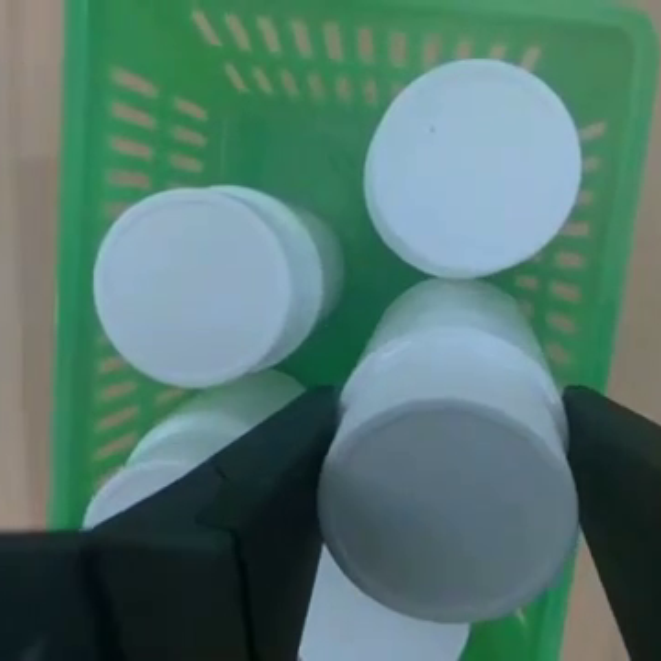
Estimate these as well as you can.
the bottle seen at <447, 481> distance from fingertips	3 centimeters.
